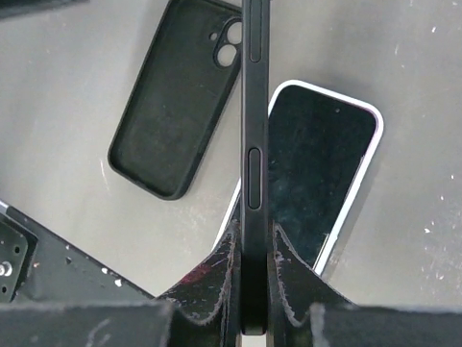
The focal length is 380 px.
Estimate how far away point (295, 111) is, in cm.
24.9
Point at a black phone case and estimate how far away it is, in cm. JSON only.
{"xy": [182, 86], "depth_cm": 29.0}
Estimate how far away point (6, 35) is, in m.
0.36
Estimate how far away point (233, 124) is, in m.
0.28
